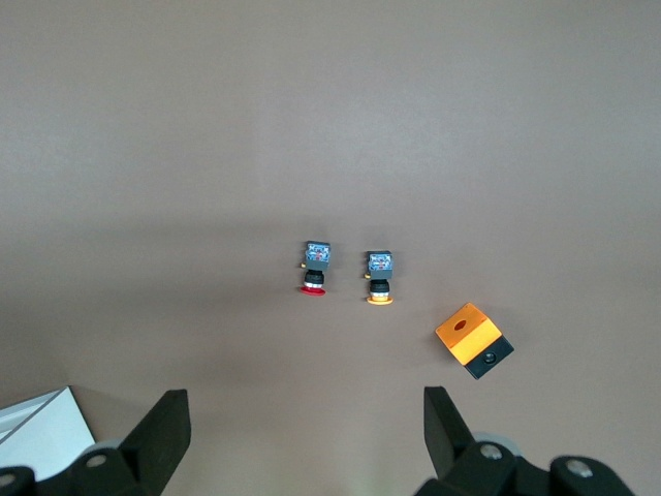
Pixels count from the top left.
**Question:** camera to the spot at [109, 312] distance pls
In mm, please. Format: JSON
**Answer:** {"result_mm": 610}

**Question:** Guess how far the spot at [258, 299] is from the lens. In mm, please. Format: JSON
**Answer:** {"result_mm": 616}

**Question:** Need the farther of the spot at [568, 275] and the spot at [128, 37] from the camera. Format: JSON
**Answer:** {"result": "spot at [568, 275]"}

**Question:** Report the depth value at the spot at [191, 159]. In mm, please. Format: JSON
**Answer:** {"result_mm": 572}

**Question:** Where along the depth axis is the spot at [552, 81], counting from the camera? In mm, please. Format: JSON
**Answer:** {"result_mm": 571}

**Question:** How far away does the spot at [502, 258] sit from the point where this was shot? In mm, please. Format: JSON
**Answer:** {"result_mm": 619}

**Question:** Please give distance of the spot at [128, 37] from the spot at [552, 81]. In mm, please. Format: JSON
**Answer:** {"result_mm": 596}

